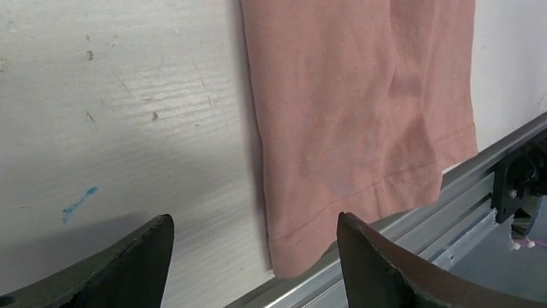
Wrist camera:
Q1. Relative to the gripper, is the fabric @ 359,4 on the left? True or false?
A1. false

